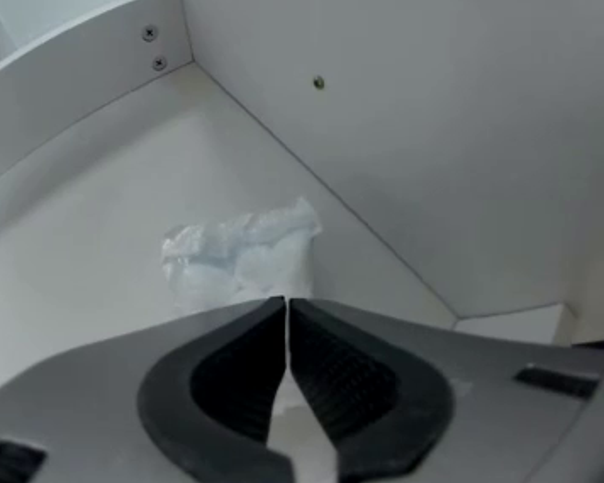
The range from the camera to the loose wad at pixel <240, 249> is 0.14 meters.
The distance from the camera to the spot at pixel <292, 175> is 0.18 meters.
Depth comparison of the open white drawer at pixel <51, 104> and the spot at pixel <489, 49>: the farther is the open white drawer at pixel <51, 104>.
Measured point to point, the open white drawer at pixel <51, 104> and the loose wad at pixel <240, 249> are 0.20 meters apart.
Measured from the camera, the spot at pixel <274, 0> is 0.09 meters away.
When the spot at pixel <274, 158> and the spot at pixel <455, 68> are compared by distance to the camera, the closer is the spot at pixel <455, 68>.
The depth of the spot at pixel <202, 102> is 0.19 meters.
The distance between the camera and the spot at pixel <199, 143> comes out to 0.18 meters.
